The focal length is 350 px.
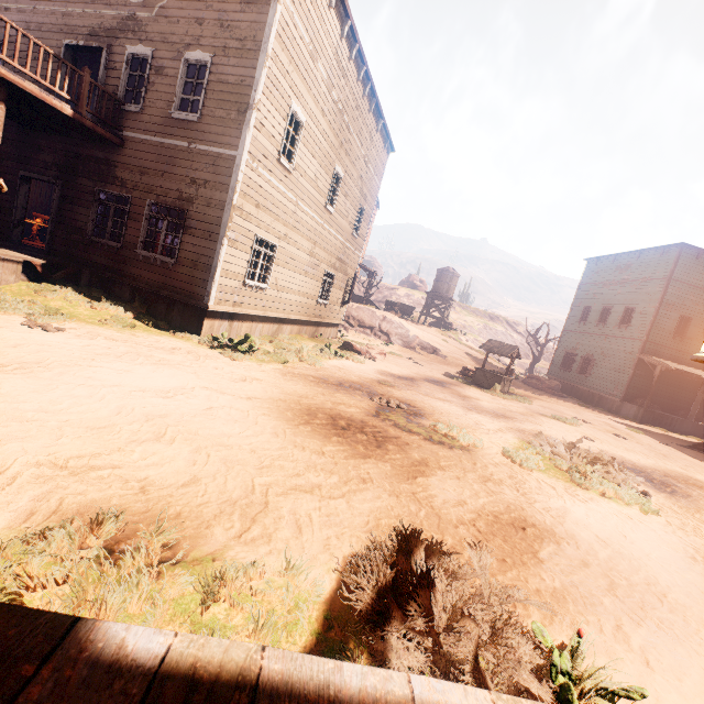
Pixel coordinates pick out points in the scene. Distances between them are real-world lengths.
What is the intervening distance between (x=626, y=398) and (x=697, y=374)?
3.71 m

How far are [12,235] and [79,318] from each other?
20.9 ft

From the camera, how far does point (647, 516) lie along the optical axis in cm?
596

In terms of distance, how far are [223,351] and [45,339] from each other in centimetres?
352

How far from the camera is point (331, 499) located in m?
3.76

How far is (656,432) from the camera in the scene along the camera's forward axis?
1809 centimetres

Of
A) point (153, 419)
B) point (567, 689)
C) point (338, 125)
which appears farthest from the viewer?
point (338, 125)

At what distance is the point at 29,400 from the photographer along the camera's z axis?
13.1ft

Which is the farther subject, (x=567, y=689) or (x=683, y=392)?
(x=683, y=392)

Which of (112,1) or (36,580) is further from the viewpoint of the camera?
(112,1)

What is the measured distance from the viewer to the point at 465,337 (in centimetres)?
3950

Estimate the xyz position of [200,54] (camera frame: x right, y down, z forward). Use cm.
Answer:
(-400, -788, 932)

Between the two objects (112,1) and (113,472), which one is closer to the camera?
(113,472)

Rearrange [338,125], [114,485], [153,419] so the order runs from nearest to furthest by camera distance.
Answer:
1. [114,485]
2. [153,419]
3. [338,125]

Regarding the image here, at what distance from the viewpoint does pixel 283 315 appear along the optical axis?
1363cm

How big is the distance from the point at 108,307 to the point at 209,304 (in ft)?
8.35

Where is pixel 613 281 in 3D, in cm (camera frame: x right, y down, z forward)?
(1931, -524, 2602)

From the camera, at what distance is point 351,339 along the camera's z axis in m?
22.8

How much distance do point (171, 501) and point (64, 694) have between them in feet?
8.08

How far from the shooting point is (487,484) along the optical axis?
535 centimetres

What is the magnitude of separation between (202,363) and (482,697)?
7.35 m

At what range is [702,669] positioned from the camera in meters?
2.84

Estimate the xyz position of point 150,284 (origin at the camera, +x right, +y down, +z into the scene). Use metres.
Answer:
(-5.82, -1.95, 10.14)
